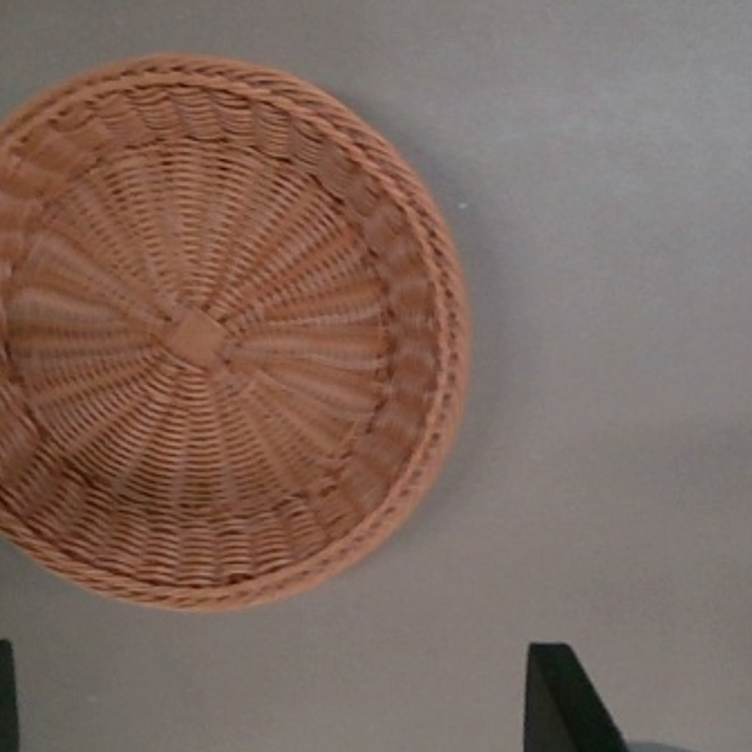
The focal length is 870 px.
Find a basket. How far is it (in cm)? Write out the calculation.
Location: (189, 316)
Edge pixels: (188, 57), (188, 607)
Apparent size = 607 - 57 = 550 px
True size ≈ 29.0 cm
Depth = focal length * true size / apparent size = 870 * 29.0 / 550 = 45.9 cm
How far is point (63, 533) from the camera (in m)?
0.48
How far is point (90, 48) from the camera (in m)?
0.47
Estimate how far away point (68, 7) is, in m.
0.47
